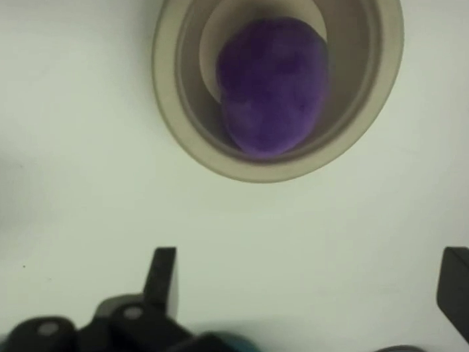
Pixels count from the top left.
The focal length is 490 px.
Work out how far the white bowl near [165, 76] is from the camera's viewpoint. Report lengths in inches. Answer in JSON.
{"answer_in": 11.1}
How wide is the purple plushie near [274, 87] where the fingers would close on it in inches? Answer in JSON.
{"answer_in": 2.5}
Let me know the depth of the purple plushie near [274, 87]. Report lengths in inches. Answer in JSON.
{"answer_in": 10.6}
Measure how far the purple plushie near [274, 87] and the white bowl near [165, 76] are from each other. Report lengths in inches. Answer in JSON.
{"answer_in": 2.5}
